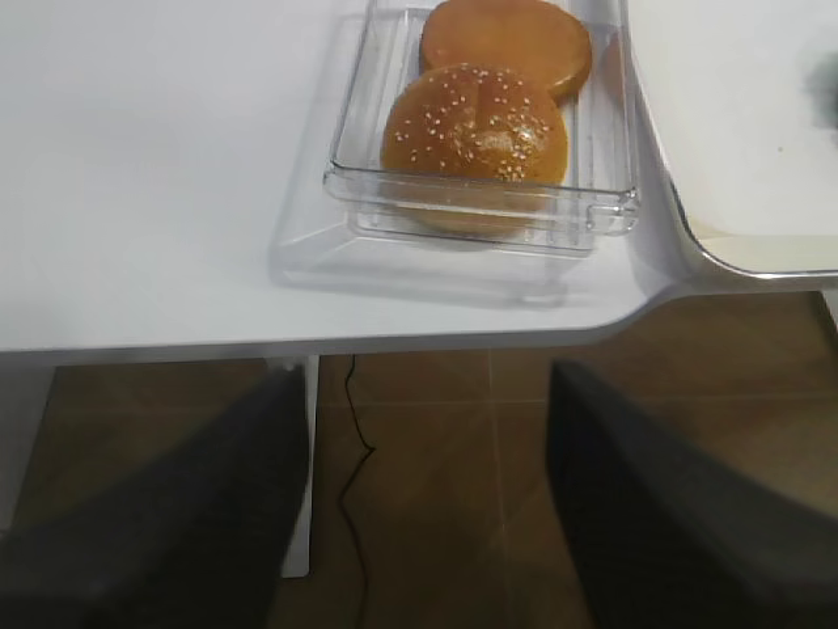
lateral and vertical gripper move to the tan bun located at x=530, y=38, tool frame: right by 61 mm and up by 67 mm
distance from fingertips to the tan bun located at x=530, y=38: 285 mm
